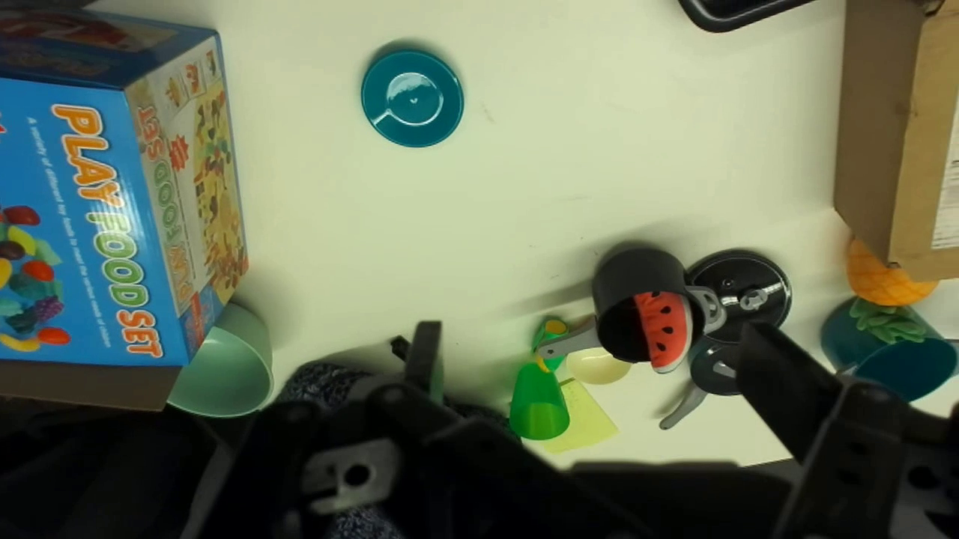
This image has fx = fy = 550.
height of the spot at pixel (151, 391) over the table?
6.9in.
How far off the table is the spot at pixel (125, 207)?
5.9in.
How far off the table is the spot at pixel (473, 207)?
0.0in.
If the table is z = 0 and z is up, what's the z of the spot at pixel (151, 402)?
7.3in.
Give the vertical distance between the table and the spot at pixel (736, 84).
0.0in.
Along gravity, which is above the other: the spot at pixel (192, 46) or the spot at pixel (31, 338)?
The spot at pixel (31, 338).
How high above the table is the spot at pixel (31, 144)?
6.1in.
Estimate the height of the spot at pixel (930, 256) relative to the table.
4.4in.
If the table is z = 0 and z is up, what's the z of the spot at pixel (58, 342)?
6.1in.
